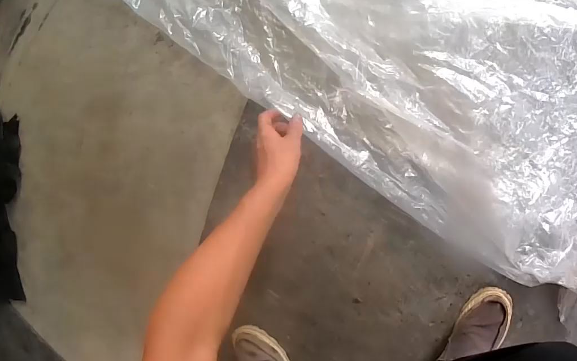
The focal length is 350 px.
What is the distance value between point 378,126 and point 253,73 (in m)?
0.242

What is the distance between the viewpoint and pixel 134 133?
720 mm

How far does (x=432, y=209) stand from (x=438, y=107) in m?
0.174

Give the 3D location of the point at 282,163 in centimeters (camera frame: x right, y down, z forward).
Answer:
(-0.9, -2.3, 48.1)

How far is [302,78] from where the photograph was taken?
598mm

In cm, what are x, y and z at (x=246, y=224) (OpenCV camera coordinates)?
(-5.2, 5.2, 41.6)

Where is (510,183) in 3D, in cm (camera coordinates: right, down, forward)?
(37.6, 0.0, 50.6)

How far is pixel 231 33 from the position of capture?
626 mm

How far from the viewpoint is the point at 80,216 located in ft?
2.646

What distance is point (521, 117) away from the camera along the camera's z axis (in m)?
0.492

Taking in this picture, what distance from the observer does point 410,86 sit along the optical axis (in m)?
0.543

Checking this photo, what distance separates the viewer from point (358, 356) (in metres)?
0.617

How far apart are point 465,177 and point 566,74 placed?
0.943 feet

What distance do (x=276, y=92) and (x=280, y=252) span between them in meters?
0.289

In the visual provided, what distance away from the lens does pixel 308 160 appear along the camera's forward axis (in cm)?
60.6

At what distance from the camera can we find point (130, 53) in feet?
2.335
